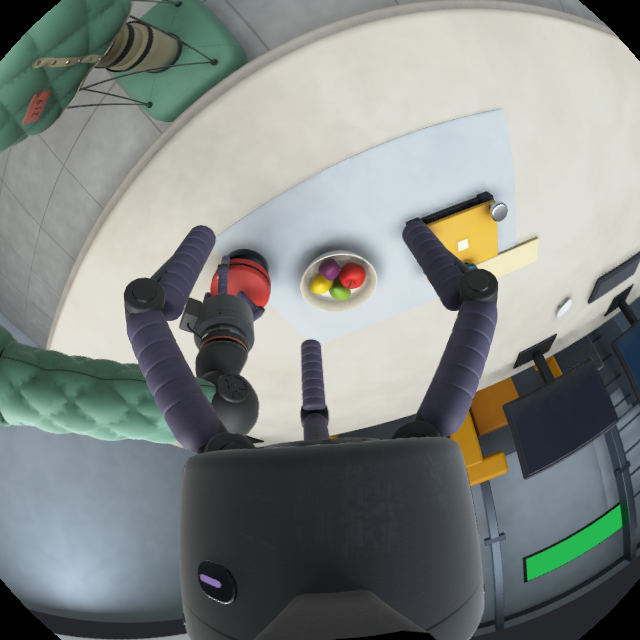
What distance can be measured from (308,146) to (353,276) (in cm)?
24.0

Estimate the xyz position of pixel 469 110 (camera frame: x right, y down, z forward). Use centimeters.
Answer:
(24.4, -34.2, 24.8)

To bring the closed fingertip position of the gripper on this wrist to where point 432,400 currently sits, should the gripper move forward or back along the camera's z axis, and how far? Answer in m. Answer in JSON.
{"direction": "back", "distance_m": 0.069}

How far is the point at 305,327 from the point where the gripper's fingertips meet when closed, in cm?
50.2

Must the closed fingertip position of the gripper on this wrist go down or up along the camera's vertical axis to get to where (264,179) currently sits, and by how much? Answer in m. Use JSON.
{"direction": "up", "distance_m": 0.203}

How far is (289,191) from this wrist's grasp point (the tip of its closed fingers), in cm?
30.5

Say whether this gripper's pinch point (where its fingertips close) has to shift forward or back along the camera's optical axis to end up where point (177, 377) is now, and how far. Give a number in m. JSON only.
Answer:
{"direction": "back", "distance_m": 0.072}

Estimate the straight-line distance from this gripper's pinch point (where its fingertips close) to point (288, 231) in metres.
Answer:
0.328

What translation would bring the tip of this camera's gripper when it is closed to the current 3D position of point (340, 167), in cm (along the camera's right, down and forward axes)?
(3.7, -21.8, 21.0)

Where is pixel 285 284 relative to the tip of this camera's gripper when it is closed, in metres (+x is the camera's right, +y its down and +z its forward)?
(-0.068, -0.053, 0.388)

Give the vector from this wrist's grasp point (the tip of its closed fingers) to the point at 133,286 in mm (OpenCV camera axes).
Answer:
(-52, 12, -68)

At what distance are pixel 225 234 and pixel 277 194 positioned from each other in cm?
12.3

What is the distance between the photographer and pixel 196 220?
15.18 inches

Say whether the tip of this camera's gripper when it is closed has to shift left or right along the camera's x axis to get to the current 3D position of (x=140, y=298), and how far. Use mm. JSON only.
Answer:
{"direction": "left", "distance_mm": 48}

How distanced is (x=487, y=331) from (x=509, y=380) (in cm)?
312.4

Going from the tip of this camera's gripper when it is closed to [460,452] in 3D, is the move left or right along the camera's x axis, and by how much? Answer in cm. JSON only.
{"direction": "right", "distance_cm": 3.8}

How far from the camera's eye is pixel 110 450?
2.335m

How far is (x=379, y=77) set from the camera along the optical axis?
0.226 meters

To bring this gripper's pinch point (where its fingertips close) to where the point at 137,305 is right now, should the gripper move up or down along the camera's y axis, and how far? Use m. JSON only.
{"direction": "down", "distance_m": 0.018}

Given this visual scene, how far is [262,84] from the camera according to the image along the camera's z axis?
0.229m
